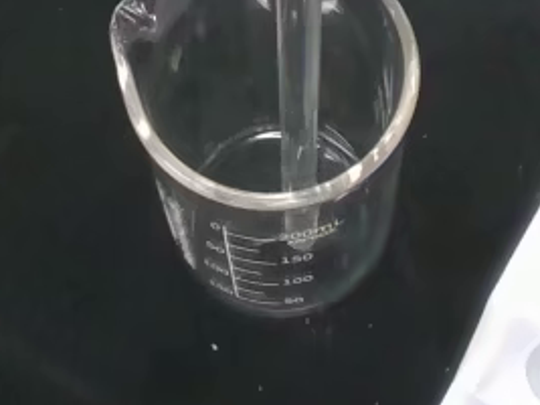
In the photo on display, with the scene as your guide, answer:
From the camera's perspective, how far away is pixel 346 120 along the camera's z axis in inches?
13.31

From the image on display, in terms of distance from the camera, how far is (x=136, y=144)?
14.81 inches

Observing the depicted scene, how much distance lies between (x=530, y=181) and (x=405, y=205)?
37 millimetres

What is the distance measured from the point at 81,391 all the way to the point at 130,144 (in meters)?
0.08

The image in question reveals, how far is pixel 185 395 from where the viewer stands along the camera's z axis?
13.69 inches

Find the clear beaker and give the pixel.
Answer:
[265, 152]

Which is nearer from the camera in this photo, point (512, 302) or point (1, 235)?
point (512, 302)

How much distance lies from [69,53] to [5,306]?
0.276 ft

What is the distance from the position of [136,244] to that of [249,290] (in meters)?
0.05

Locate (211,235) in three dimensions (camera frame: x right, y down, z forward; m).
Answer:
(-0.014, 0.008, 0.301)

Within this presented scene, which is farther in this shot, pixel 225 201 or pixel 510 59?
pixel 510 59

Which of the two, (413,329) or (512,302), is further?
(413,329)

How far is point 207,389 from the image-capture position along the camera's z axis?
1.143ft

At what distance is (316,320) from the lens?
0.35 m

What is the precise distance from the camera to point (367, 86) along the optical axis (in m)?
0.31

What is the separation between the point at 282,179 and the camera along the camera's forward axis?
36.3 centimetres

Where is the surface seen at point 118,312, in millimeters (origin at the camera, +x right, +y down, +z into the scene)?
(-44, 32, 357)

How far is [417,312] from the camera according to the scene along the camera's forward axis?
0.35 meters
